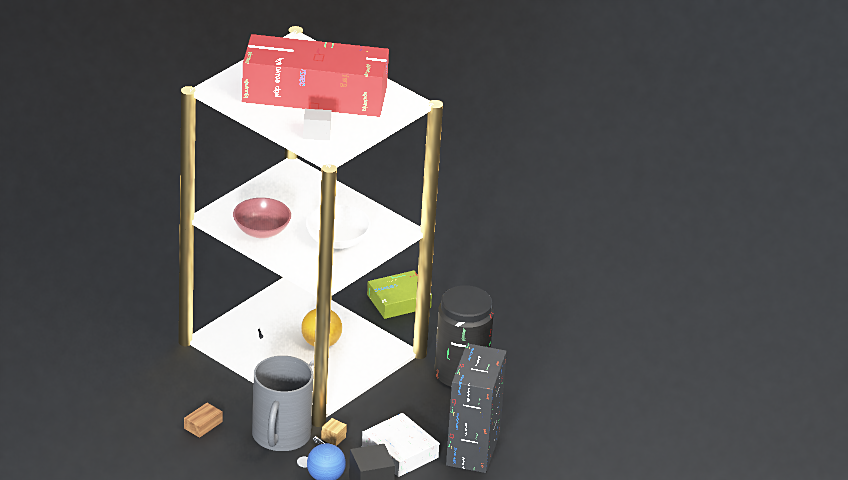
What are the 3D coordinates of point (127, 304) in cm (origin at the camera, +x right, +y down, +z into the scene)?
(-46.1, 10.0, 533.5)

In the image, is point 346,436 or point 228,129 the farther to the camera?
point 228,129

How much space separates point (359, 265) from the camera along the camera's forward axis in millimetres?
5053

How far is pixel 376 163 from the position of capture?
5676mm

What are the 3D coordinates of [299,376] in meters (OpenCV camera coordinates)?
(-0.184, 0.202, 5.083)

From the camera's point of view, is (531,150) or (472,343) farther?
(531,150)

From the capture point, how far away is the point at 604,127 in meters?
5.795

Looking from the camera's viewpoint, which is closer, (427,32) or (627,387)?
(627,387)

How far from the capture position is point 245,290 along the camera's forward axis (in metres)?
5.379

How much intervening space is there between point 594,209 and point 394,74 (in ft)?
1.632

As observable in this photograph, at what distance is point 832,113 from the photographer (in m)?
5.864

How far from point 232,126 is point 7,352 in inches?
27.74

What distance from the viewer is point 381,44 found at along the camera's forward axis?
5.966 meters

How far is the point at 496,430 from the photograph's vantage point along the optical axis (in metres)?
5.080

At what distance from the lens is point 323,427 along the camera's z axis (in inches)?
199.89

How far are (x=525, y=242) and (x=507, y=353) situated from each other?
29.3cm

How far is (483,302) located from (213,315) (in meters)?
0.451

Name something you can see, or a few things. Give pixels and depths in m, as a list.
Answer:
- box (315,75): 4.931 m
